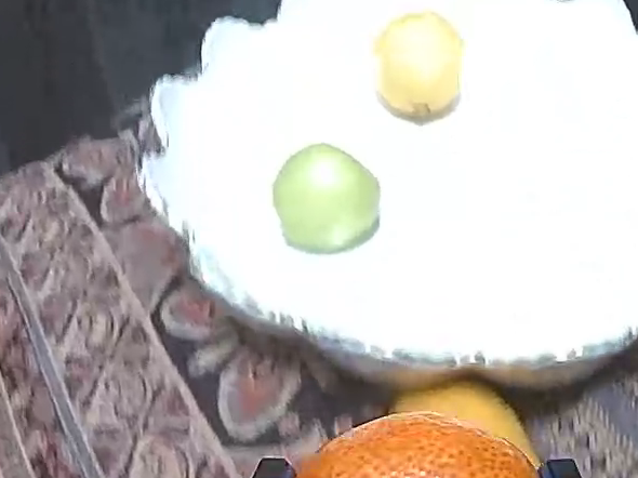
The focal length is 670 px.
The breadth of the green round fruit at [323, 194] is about 4.6 centimeters.
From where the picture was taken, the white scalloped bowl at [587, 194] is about 33.1 centimeters away.
